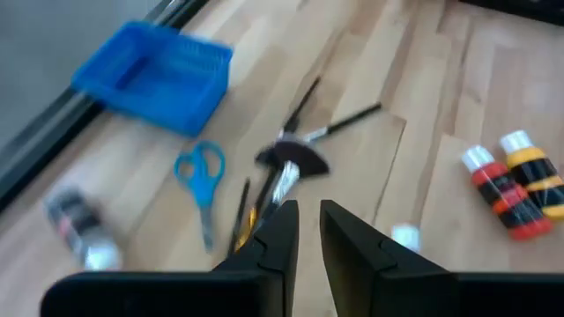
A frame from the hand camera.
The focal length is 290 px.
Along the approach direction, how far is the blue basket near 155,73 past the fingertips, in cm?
31.1 cm

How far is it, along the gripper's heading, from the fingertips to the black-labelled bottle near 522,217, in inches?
5.4 in

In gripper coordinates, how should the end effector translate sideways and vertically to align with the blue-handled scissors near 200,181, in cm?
10.3 cm to the left / 7.2 cm down

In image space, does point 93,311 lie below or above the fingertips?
below

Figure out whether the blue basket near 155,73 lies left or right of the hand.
left

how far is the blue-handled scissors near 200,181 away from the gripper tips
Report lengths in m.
0.226 m

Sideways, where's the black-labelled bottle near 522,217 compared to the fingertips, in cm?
21.5 cm to the right

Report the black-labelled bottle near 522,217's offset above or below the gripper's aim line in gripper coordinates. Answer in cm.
8.6 cm down

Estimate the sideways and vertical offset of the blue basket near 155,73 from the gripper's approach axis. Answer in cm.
18.9 cm to the left / 3.6 cm up

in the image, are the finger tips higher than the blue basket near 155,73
no

